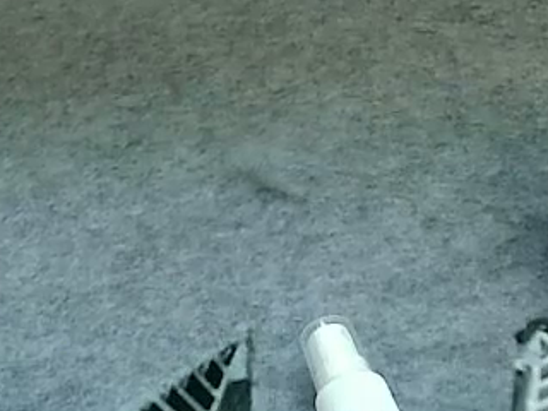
What's the 3D distance point (374, 291) to point (196, 16)? A rough figure will do. Answer: about 214 mm
What's the 3D distance point (473, 321) to point (233, 185)? A rough figure will do. Answer: about 114 mm
What's the 3D distance point (254, 230) to point (473, 351)? A rough figure will do. Answer: about 96 mm
Give me the depth of point (473, 321). A rough figure will do. Answer: about 250 mm
Please report the distance between the lens and point (254, 230). A rough figure will do. Answer: about 295 mm
Which object has the greater depth, point (374, 291) or point (196, 16)? Answer: point (196, 16)
Would you say point (473, 351) is behind point (233, 185), depth-wise, from the camera's view? Write 1 for yes and 0 for no. Answer: 0
Can you tell how far point (348, 250) is from the camera? A rough figure will do. Answer: about 280 mm
